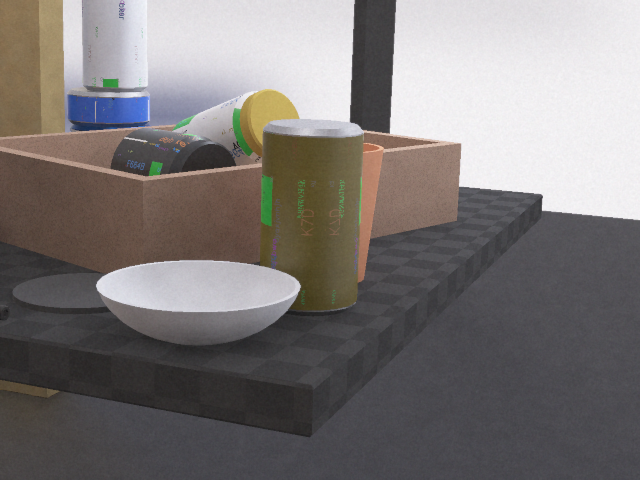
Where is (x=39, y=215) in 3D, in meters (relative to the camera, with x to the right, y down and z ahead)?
(-0.219, -0.019, 0.835)

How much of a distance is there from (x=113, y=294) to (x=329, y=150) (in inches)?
6.32

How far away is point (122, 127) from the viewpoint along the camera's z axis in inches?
42.96

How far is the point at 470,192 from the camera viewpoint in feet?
3.93

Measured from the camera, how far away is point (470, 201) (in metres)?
1.14

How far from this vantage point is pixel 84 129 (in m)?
1.09

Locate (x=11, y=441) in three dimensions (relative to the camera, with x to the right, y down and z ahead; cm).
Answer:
(-66.2, 43.2, 229.7)

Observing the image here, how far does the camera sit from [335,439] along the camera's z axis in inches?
93.19

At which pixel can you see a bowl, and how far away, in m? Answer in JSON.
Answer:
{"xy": [198, 294], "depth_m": 0.696}

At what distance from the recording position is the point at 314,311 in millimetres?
691

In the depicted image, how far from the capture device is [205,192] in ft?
2.58

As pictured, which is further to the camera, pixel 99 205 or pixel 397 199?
pixel 397 199

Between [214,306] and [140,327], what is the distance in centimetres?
8.6

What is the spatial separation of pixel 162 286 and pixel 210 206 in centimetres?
11.5

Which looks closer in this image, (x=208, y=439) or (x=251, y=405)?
(x=251, y=405)

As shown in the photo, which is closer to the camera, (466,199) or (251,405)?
(251,405)

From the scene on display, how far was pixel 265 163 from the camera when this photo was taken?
0.69 metres

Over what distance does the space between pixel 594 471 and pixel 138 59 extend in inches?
60.46
